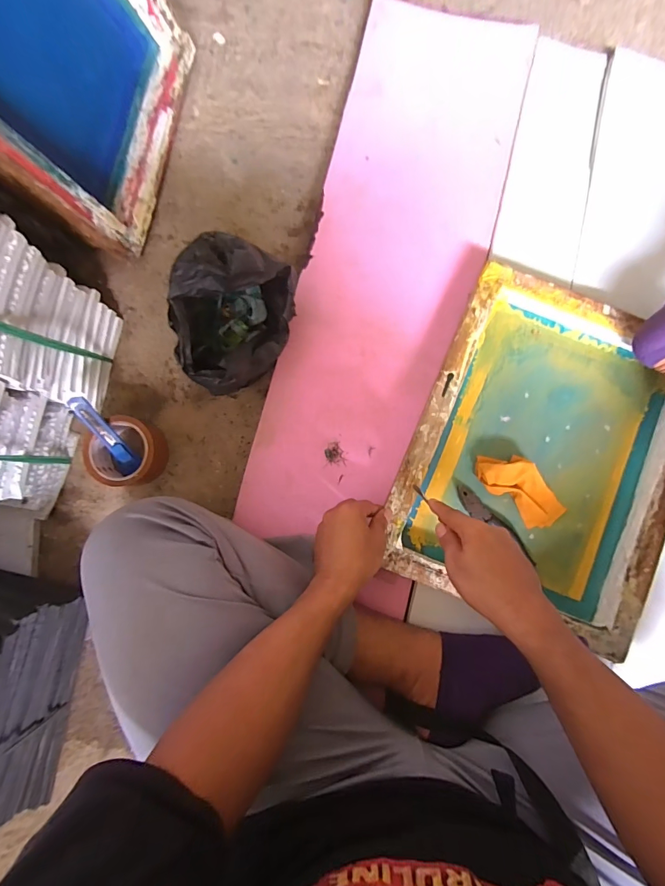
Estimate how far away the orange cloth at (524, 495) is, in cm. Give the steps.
Edge pixels: (478, 455), (550, 527)
Actual size across the view: about 14.4 cm
Size in the image = sqrt((550 - 478)^2 + (527 - 455)^2) = 102 px
Focal length: about 400 px
Depth = focal length * actual size / size in the image = 400 * 14.4 / 102 = 56.5 cm
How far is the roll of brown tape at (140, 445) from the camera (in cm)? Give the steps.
Edge pixels: (80, 450), (168, 450)
Actual size across the view: about 12.7 cm
Size in the image = 168 - 80 = 88 px
Depth = focal length * actual size / size in the image = 400 * 12.7 / 88 = 57.7 cm
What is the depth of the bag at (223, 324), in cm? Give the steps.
Edge pixels: (224, 232), (224, 396)
Actual size across the view: about 22.0 cm
Size in the image = 396 - 232 = 164 px
Depth = focal length * actual size / size in the image = 400 * 22.0 / 164 = 53.7 cm
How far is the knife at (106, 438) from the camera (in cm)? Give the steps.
Edge pixels: (70, 398), (135, 472)
Actual size across the view: about 13.8 cm
Size in the image = sqrt((135 - 70)^2 + (472 - 398)^2) = 98 px
Depth = focal length * actual size / size in the image = 400 * 13.8 / 98 = 56.3 cm
